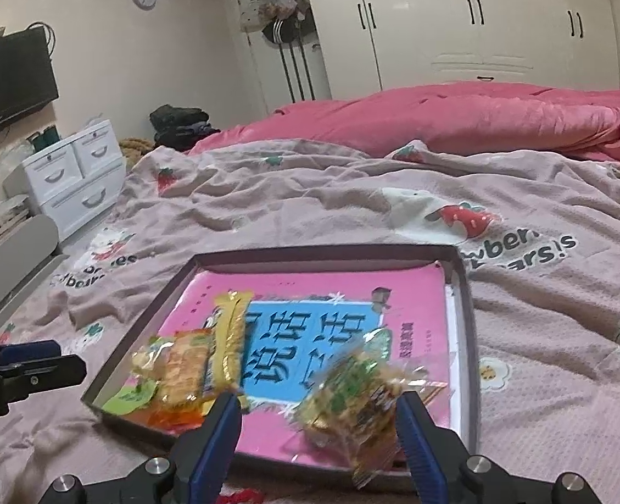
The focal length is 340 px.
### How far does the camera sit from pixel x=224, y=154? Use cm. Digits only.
71.0

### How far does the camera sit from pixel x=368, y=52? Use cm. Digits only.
221.8

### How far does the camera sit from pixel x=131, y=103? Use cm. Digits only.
187.8

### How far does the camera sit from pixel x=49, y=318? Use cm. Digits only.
39.4

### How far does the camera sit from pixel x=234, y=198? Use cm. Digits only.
54.8

